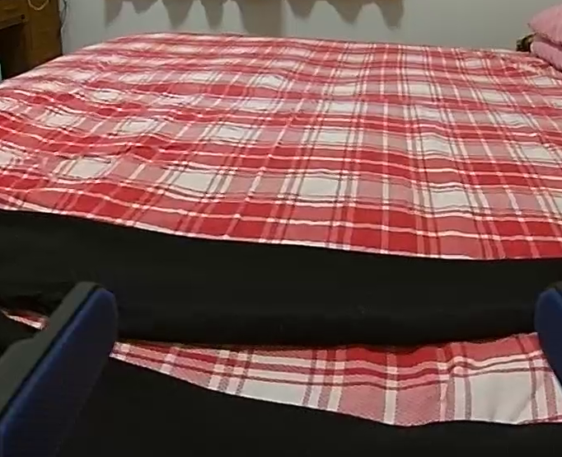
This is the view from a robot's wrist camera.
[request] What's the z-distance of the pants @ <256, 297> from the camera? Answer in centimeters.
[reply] 42.2 cm
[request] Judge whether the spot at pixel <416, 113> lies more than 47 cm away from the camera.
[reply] yes
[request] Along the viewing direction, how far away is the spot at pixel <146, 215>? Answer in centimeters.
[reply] 54.3 cm
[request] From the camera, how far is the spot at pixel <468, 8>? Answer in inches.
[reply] 78.5 in
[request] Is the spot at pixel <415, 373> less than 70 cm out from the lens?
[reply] yes
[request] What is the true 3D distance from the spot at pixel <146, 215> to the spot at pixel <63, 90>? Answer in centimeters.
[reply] 56.3 cm
